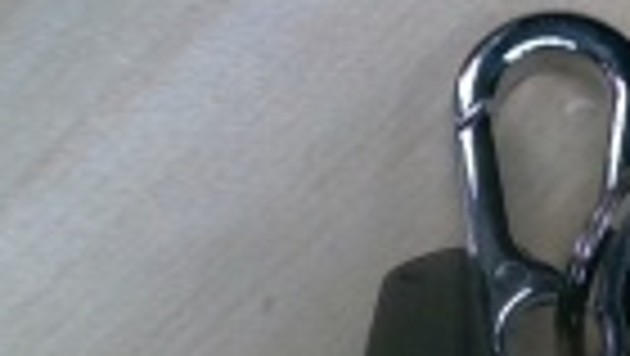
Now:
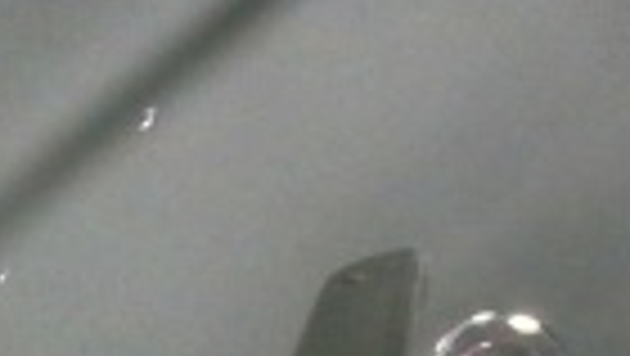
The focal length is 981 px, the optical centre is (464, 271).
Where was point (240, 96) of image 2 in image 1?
out of view
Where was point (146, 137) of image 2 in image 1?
out of view
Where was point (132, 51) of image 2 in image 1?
out of view
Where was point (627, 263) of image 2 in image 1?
out of view
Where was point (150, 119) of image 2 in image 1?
out of view
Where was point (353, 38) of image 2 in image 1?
out of view
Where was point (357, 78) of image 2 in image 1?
out of view
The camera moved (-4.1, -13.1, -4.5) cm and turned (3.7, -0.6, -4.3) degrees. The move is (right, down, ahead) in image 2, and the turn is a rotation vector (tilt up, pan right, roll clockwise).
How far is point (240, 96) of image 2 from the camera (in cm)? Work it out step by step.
Match in image 1: out of view, so can't triangulate
Depth ≈ 15.2 cm
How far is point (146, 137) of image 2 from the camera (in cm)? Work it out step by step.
Match in image 1: out of view, so can't triangulate
Depth ≈ 15.2 cm
